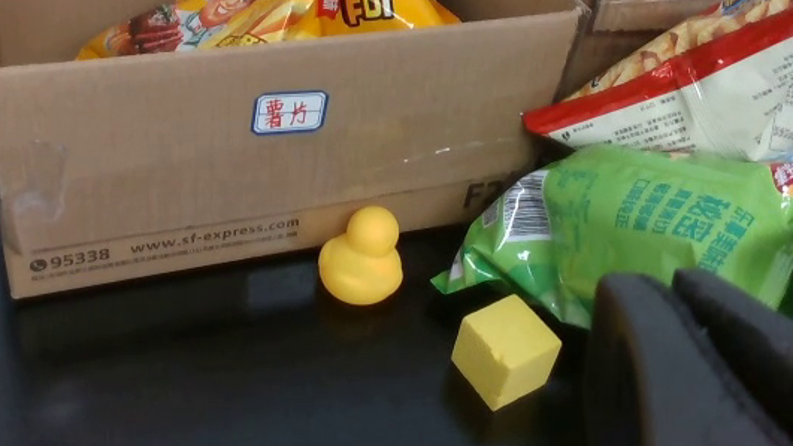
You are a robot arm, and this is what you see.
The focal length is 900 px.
Query: If the green bag at (644, 224) were slid straight up to the top edge of the photo, would it still be in the left half?
A) no B) yes
Result: A
Query: If the goal is to get the green bag at (644, 224) farther from the photo's vertical midline, should I tap its left or right side?
A) right B) left
Result: B
